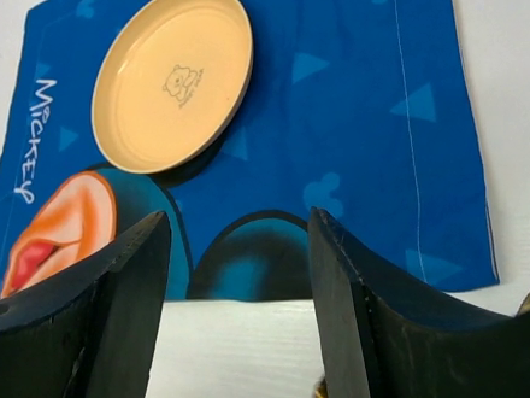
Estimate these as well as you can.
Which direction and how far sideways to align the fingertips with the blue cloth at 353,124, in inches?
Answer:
3.2 in to the right or so.
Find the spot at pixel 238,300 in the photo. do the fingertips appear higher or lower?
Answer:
In the photo, the fingertips appear higher than the spot at pixel 238,300.
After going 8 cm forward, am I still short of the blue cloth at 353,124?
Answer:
yes
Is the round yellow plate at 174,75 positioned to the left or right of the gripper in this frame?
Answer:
The answer is left.
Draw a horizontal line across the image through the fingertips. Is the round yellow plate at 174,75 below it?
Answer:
No.
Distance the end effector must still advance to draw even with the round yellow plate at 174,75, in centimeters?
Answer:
29.4 cm from the fingertips.
